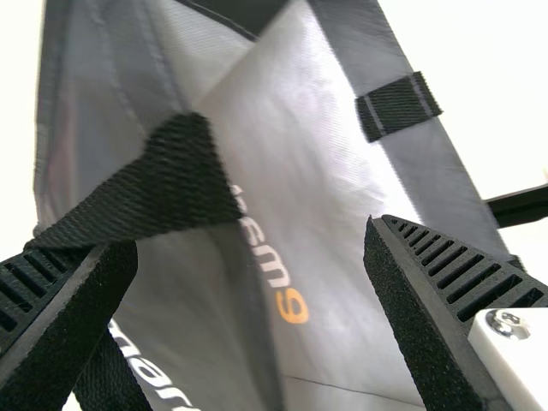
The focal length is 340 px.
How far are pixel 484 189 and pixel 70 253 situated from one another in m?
0.503

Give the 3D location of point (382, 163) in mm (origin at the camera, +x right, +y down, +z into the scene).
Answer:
(60, -23, 188)

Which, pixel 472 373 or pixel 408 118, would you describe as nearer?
pixel 472 373

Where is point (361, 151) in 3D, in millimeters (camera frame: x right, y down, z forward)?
(50, -31, 193)

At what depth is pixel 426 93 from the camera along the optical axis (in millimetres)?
170

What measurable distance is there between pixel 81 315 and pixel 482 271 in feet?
0.315

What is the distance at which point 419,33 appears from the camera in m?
0.458

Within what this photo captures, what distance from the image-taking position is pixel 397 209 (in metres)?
0.192

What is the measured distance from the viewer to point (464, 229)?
17.5 cm

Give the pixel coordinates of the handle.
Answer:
[159, 193]

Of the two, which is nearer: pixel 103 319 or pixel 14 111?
pixel 103 319

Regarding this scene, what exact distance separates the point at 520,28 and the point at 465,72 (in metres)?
0.069

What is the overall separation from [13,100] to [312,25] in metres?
0.409

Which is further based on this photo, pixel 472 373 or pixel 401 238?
pixel 401 238

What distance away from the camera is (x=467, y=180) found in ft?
0.558

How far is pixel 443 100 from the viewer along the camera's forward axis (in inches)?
18.55

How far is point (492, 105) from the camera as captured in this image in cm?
42.9

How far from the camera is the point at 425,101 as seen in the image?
170 mm
